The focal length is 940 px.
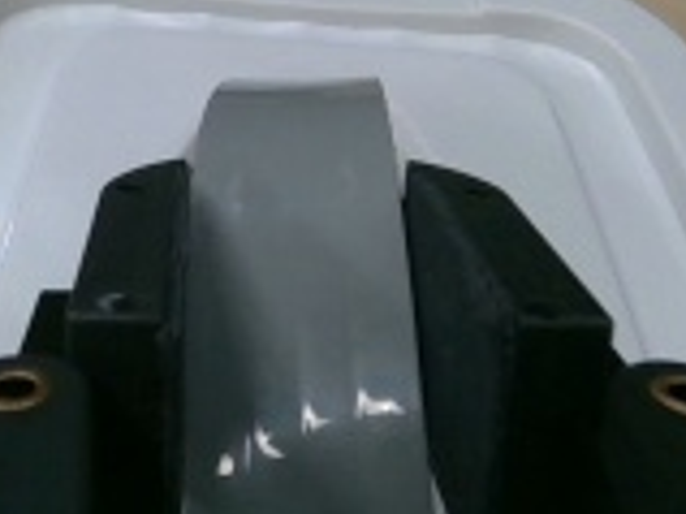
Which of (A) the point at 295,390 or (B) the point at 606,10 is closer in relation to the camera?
(A) the point at 295,390

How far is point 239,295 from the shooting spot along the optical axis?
0.300 feet

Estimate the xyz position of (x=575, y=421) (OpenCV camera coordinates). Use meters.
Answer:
(0.018, 0.013, 0.079)

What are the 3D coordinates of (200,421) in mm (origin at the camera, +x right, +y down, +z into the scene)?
(-13, 15, 86)

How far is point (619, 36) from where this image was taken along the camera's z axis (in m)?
0.19

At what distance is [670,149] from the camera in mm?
175

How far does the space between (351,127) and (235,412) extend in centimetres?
4.0

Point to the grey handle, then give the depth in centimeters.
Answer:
(291,300), 9.2 centimeters

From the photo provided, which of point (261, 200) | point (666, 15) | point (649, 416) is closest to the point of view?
point (649, 416)

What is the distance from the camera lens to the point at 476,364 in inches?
3.24

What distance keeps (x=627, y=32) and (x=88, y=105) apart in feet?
0.35

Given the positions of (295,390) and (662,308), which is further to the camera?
(662,308)

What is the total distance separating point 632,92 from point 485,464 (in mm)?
124

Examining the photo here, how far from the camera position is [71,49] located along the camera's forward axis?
174mm

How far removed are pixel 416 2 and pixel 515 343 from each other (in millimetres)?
126

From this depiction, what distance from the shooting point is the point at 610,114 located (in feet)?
0.61

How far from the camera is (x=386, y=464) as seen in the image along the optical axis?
8.7cm

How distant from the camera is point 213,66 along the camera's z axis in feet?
0.57

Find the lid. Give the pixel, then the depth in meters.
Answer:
(2, 144), 0.159 meters
